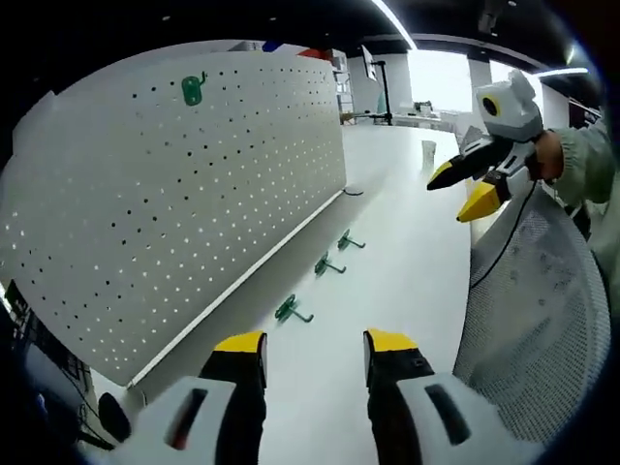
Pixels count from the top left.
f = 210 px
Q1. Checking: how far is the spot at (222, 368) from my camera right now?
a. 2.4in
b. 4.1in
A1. a

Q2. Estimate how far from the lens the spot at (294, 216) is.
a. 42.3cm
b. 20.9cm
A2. a

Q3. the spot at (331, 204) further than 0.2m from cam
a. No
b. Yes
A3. b

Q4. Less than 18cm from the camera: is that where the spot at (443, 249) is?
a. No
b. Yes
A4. a

